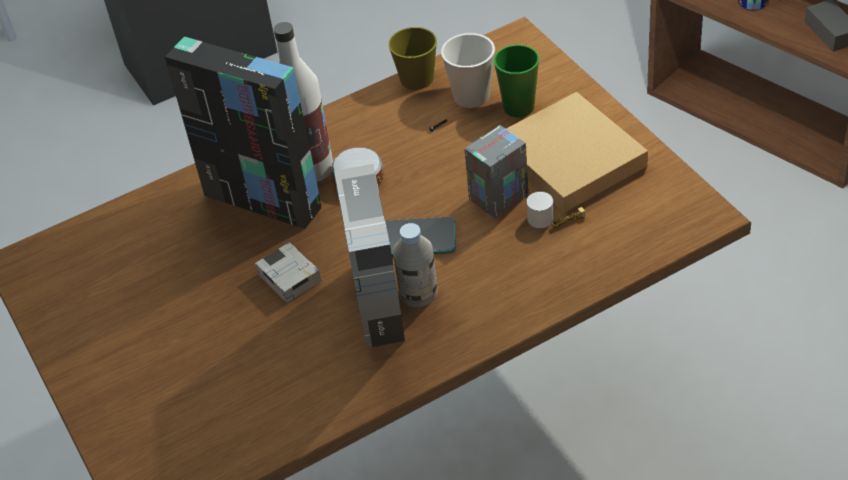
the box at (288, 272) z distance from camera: 2.18 m
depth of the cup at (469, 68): 2.37 m
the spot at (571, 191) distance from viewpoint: 2.24 m
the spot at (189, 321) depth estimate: 2.17 m
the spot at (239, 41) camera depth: 3.60 m
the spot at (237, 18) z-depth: 3.55 m
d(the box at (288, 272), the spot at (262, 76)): 0.31 m
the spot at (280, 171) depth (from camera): 2.20 m
